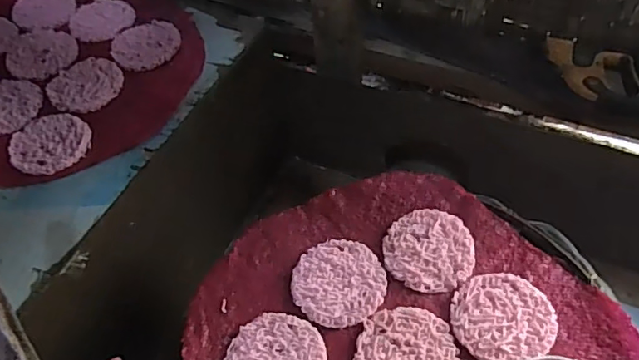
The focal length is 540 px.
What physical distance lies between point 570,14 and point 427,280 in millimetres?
448

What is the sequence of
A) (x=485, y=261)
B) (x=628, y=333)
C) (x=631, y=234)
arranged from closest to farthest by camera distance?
(x=628, y=333)
(x=485, y=261)
(x=631, y=234)

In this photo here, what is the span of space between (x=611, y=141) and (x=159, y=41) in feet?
2.10

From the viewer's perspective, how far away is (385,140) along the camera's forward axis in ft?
2.44

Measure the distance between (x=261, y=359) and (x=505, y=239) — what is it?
0.24 m

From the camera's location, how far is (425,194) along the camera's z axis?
511 mm

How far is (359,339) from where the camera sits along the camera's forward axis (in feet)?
1.42

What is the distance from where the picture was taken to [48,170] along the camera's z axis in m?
0.53

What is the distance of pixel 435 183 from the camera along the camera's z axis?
1.683ft

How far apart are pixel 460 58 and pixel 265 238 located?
476 mm

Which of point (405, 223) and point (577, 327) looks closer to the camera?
point (577, 327)

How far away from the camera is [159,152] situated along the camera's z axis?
0.54 m

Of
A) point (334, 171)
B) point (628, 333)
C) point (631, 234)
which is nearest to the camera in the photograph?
point (628, 333)

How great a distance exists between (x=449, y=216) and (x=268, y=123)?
36.0cm

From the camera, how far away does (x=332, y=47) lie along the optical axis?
0.72 metres

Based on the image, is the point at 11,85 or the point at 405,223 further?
the point at 11,85

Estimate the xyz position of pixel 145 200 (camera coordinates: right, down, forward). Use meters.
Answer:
(-0.173, 0.021, 0.534)

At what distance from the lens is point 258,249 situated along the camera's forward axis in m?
0.48

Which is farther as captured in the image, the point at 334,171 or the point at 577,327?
the point at 334,171

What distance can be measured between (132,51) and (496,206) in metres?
0.44

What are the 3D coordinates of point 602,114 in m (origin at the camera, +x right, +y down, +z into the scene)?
(0.345, -0.079, 0.654)

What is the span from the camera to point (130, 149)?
546 mm

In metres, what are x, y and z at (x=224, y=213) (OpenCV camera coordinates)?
(-0.116, 0.041, 0.660)
